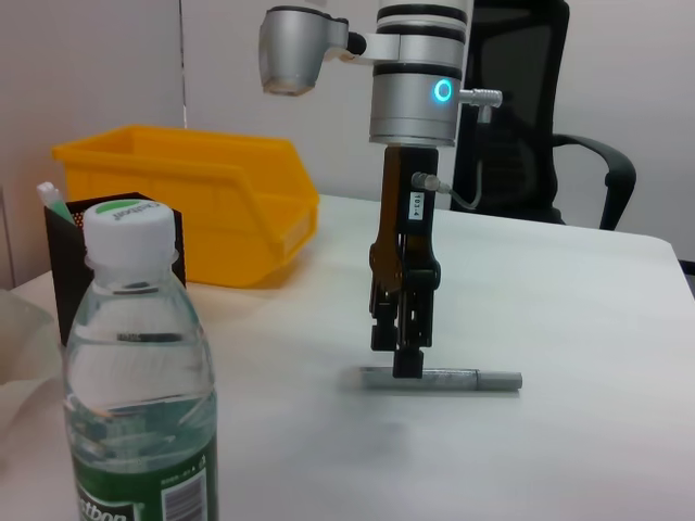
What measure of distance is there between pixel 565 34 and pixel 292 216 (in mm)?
1430

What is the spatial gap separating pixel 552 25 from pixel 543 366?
1535 millimetres

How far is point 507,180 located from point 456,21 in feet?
5.254

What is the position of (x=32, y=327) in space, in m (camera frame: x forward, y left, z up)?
(0.437, 0.201, -0.042)

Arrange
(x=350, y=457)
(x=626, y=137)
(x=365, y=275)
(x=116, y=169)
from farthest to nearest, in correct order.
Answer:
(x=626, y=137)
(x=365, y=275)
(x=116, y=169)
(x=350, y=457)

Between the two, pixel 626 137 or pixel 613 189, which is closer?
pixel 613 189

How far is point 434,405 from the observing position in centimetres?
45.1

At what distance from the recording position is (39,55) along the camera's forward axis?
64.2 centimetres

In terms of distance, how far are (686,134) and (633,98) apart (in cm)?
22.3

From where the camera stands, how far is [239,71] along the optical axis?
0.938m

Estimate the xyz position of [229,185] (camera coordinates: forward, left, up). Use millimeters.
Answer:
(568, 94, 67)

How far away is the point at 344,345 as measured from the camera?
1.716 ft

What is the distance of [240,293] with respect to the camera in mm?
609

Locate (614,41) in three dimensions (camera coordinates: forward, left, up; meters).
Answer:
(2.266, -0.930, 0.753)

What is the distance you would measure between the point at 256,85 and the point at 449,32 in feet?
2.028

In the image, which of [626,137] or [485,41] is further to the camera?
[626,137]

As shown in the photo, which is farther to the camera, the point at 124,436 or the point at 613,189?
the point at 613,189

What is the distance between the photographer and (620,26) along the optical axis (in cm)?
224.6

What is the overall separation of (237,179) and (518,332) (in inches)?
10.64

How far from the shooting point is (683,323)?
58.7cm

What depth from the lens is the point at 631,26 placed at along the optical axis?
7.349 ft

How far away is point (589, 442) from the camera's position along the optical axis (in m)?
0.420

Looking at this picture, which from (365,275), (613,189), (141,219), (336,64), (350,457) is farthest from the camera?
(613,189)
